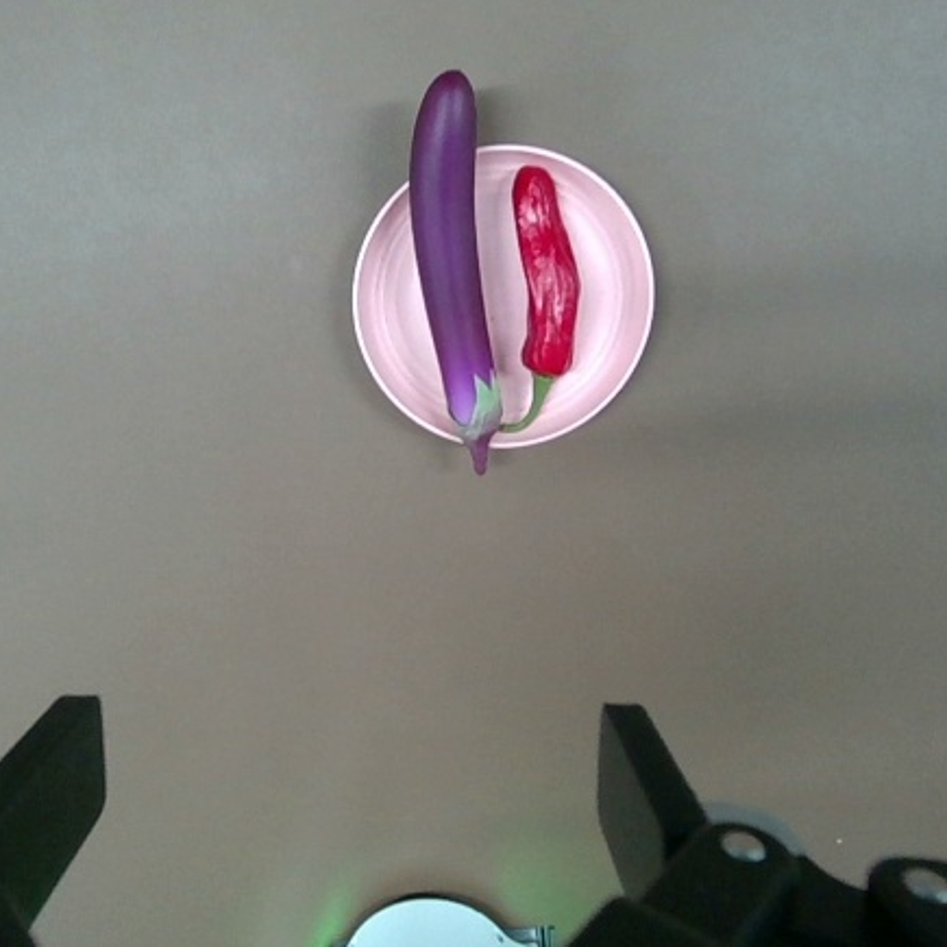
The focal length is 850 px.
How far forward must the end effector still travel before its fingertips draw even with the purple eggplant at column 445, row 131? Reply in plain English.
I'd say 34.9 centimeters.

Relative to the hand, does the purple eggplant at column 445, row 131 fall on the left or right? Reply in plain English.
Right, I think.

Q: lateral offset of the red chili pepper at column 545, row 249 from the end effector's fingertips. Reply in plain English.
Around 9.9 centimeters right.

How far is the red chili pepper at column 545, row 249 beyond where the jaws currently end, along the gripper axis? Reply in plain English.
39.2 centimeters.

In the tool frame, what's the up-or-down component of the offset to the purple eggplant at column 445, row 131 from the tool axis? Reply in plain English.
Target offset 21.0 centimeters up.

For alignment with the red chili pepper at column 545, row 249, how much vertical motion in the tool frame does the gripper need? Reply in plain English.
14.7 centimeters up in the tool frame.

